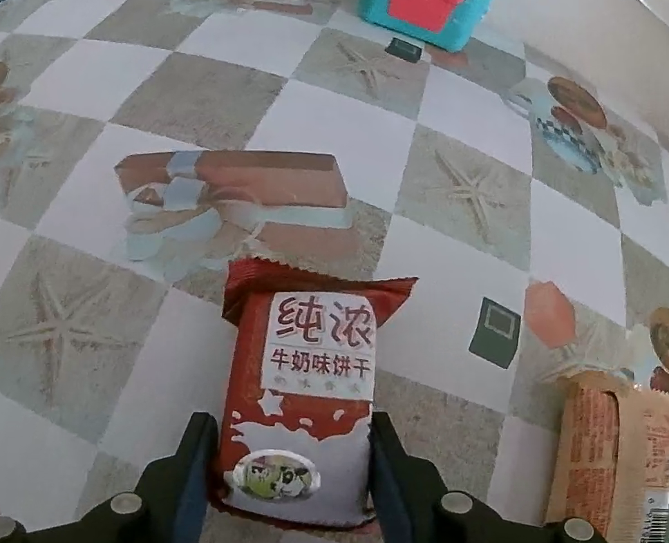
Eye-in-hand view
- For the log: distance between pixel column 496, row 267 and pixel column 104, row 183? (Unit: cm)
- 16.5 cm
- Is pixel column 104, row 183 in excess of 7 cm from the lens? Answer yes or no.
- yes
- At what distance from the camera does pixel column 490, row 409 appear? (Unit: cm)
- 14.4 cm
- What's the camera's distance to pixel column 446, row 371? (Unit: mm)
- 147 mm
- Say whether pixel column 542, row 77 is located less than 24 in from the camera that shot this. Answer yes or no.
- yes
